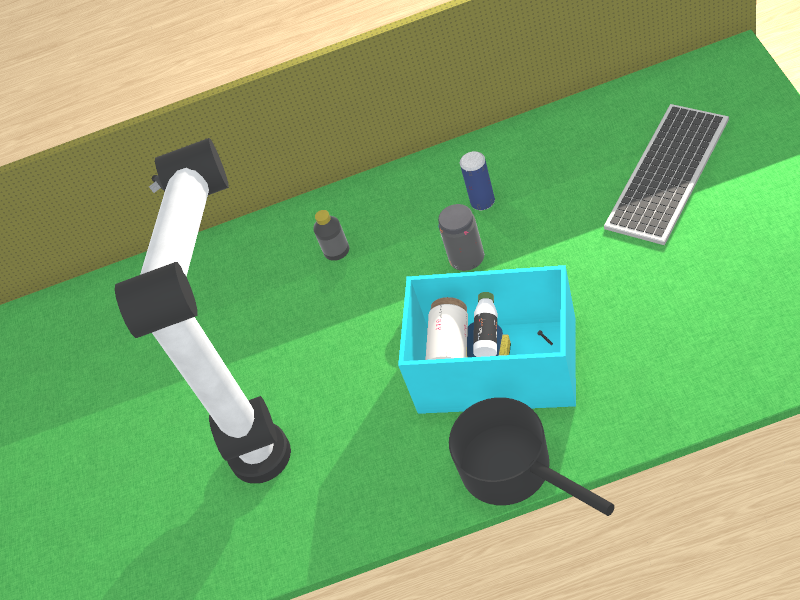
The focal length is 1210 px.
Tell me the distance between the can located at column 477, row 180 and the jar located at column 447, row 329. It's about 0.4 metres.
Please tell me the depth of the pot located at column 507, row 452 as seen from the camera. Roughly 2.2 metres from the viewpoint.
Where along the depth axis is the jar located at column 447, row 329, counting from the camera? It's about 2.2 metres away.
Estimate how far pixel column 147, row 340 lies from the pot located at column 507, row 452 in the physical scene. Looks like 0.8 metres.
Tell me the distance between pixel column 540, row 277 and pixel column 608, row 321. My estimate is 0.2 metres.
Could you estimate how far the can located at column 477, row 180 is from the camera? Maybe 2.5 metres.
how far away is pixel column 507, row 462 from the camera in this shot It's about 2.2 metres away.
